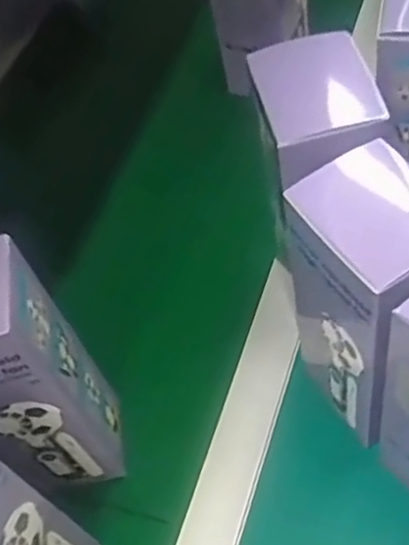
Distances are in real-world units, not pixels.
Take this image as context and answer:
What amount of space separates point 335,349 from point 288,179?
0.334 ft

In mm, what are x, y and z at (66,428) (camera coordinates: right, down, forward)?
(-83, 97, 419)

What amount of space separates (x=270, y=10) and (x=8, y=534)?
0.475m

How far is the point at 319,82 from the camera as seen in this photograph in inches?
16.84

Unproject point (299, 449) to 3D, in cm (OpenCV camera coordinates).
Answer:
(6.7, 12.7, 46.9)

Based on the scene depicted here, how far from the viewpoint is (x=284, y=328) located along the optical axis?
1.644 feet

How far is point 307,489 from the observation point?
0.463 meters

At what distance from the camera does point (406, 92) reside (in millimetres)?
429

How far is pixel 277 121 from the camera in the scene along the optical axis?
0.456 meters

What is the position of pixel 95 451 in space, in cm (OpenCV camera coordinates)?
(-7.2, 12.1, 45.3)

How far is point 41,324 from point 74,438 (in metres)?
0.088

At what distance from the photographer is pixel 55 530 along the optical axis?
1.289ft

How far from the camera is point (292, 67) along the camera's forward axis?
16.66 inches

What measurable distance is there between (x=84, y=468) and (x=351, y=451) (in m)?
0.186

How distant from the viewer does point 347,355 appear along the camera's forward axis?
38.5cm

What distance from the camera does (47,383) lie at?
380 mm
